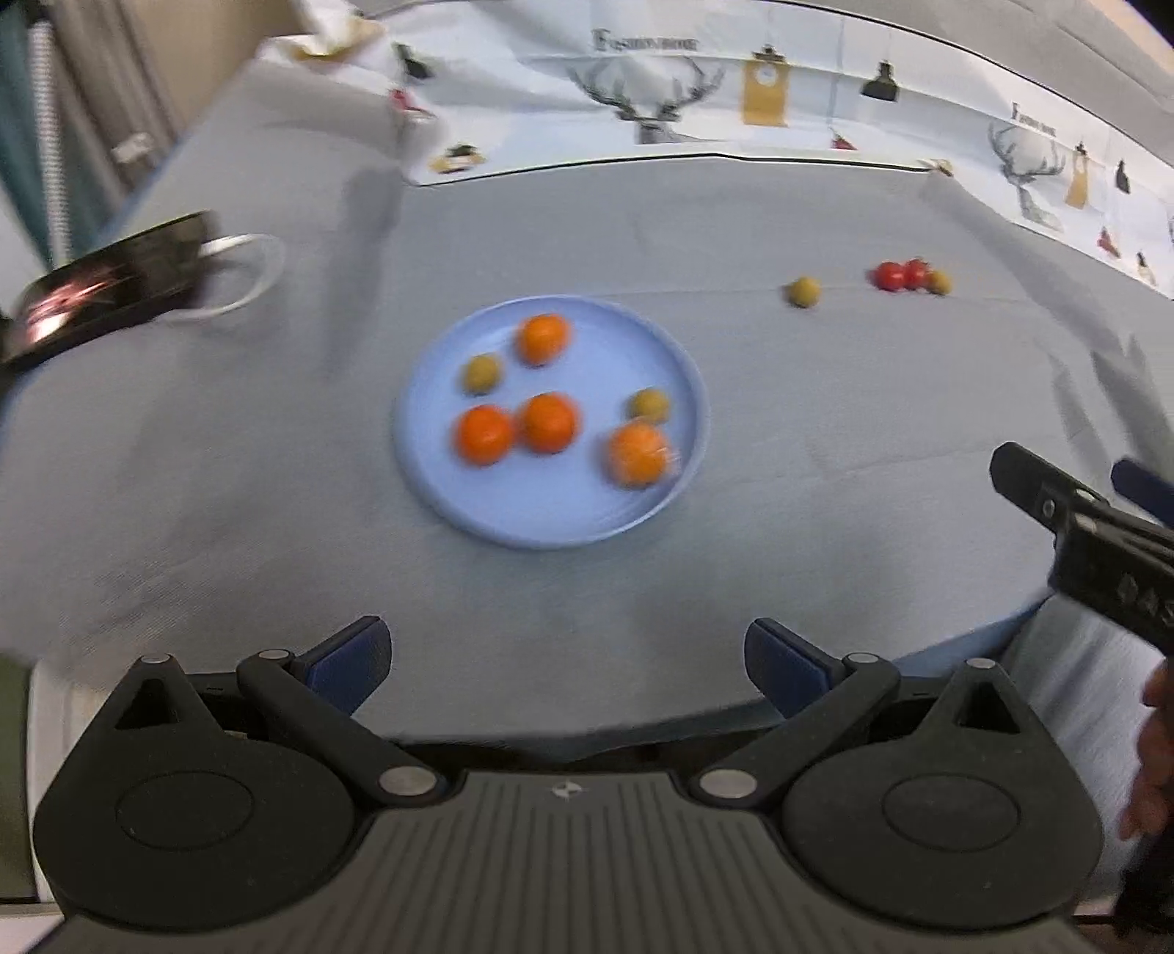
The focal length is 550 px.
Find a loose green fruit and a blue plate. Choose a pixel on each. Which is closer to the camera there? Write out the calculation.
Loose green fruit: pixel (805, 292), depth ≈ 42.2 cm
Blue plate: pixel (440, 506), depth ≈ 32.2 cm
Depths: 32.2 < 42.2
Closer: blue plate
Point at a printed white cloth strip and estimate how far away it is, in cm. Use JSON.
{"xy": [734, 103], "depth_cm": 54.7}
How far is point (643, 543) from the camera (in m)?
0.336
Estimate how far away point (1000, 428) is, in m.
0.378
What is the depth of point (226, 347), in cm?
25.4
